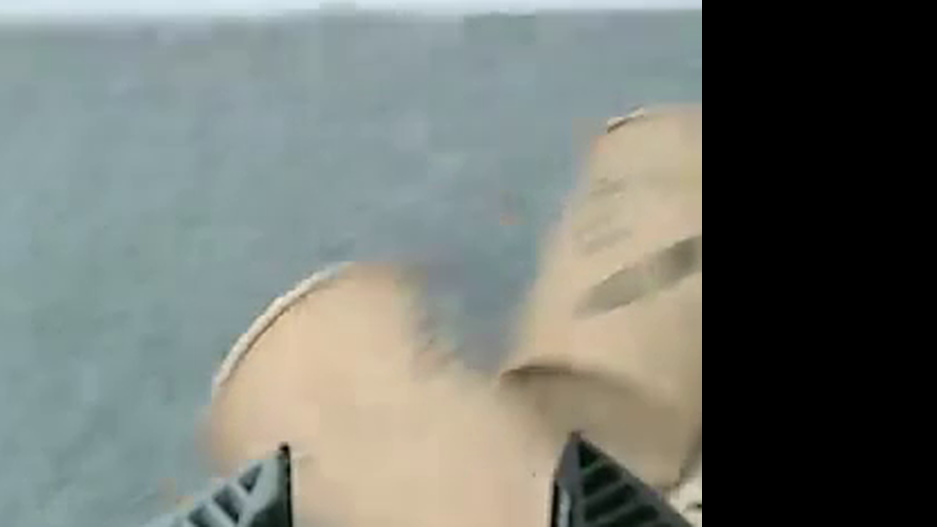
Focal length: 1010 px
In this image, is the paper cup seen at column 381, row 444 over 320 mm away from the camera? no
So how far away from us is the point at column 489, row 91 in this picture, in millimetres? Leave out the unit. 426
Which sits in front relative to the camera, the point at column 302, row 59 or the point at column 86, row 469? point at column 86, row 469
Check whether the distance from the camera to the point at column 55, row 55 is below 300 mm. no
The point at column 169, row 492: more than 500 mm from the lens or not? no
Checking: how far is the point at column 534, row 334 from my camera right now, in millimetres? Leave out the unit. 261
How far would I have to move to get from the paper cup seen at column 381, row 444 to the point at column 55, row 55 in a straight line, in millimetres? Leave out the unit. 328
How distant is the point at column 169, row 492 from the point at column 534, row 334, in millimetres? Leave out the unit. 115
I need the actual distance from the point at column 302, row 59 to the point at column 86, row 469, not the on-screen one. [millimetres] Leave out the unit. 224
